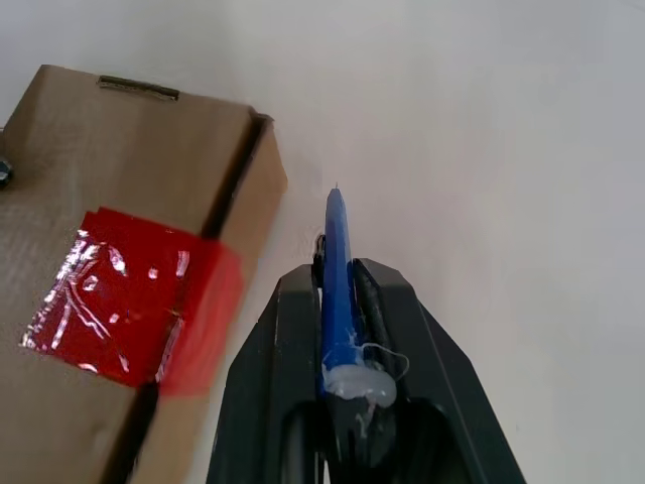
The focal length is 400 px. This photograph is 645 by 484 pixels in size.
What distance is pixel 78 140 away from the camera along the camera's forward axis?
0.141 meters

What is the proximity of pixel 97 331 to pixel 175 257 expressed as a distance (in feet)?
0.102

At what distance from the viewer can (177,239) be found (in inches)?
4.96

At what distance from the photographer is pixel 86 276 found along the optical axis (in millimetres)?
123

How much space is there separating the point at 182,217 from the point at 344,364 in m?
0.087

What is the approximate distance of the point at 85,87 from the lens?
147 millimetres

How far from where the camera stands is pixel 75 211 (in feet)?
0.431

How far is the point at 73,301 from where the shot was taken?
120 mm

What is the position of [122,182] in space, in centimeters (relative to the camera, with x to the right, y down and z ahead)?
(-6.7, -2.0, 13.5)

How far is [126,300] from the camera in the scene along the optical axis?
0.120m

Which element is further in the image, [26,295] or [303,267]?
[26,295]

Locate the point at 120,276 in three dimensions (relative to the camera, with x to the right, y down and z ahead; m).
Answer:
(-0.061, 0.011, 0.122)

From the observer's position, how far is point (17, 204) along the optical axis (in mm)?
133

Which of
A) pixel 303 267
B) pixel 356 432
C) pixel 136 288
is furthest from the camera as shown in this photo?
pixel 136 288

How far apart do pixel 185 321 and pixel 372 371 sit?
0.076 m

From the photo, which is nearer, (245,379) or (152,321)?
(245,379)

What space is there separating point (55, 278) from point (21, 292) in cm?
1.2

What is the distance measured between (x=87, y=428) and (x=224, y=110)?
109 mm

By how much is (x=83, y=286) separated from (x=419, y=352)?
0.106 meters

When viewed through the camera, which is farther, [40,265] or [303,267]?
[40,265]

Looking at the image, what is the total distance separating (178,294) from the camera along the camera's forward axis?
0.396 feet

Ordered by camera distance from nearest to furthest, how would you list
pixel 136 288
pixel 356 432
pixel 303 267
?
pixel 356 432
pixel 303 267
pixel 136 288

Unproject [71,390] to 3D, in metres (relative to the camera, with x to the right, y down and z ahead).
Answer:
(-0.071, 0.043, 0.114)
